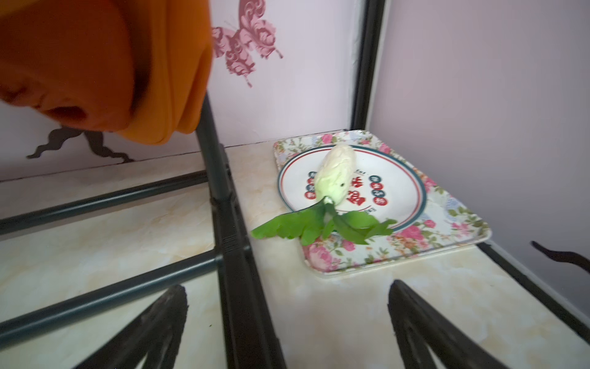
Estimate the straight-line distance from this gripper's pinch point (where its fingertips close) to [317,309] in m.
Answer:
0.120

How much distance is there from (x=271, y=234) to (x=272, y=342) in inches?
3.53

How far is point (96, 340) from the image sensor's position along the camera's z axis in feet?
0.603

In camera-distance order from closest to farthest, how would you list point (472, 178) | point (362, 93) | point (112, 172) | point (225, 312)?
point (225, 312), point (472, 178), point (112, 172), point (362, 93)

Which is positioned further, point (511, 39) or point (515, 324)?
point (511, 39)

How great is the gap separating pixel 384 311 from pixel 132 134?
0.278 metres

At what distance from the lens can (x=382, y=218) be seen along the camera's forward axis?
266mm

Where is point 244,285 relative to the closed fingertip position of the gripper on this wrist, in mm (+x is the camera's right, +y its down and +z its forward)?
(-38, 37, 84)

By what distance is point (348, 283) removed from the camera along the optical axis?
0.692 feet

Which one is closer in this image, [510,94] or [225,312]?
[225,312]

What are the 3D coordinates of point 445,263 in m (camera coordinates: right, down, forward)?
(0.173, 0.087, 0.225)

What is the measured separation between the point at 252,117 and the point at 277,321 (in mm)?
432

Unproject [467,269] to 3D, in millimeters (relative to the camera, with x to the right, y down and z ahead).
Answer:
(192, 91, 219)

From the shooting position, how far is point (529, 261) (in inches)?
10.31

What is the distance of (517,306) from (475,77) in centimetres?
26.3

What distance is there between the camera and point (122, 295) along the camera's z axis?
7.80 inches

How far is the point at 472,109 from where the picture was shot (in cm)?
29.7

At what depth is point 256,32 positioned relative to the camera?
0.438 metres

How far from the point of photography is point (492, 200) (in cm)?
29.0

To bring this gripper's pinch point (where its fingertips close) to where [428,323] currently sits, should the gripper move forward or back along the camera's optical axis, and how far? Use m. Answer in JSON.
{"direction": "back", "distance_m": 0.025}

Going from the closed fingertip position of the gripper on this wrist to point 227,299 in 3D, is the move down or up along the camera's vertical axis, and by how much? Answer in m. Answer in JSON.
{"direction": "down", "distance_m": 0.045}

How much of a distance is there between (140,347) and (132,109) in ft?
0.554

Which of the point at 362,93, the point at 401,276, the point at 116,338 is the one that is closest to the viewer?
the point at 116,338

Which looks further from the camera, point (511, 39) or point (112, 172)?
point (112, 172)

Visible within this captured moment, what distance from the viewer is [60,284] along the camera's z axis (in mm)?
229

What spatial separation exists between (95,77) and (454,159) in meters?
0.441

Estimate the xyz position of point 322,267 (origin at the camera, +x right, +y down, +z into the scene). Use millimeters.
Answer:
(37, 89, 220)
